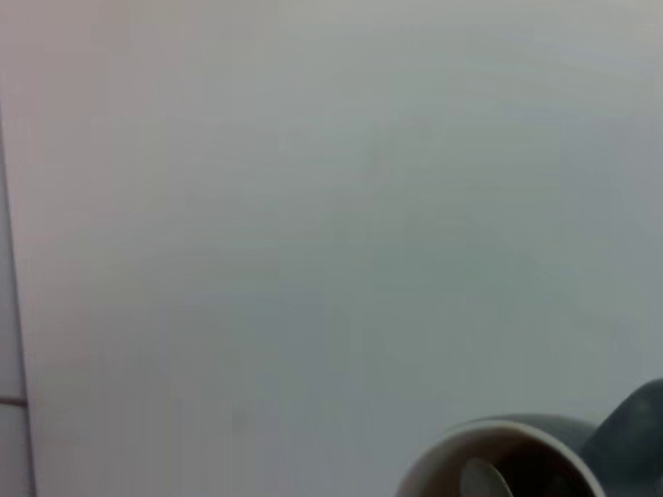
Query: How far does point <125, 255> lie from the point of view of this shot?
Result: 51.7 centimetres.
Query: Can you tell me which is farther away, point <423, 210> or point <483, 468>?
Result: Point <423, 210>.
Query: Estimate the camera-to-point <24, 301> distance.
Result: 54.9 centimetres.
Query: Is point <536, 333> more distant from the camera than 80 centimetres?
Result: No.
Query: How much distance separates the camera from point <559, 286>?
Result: 38.0 centimetres.
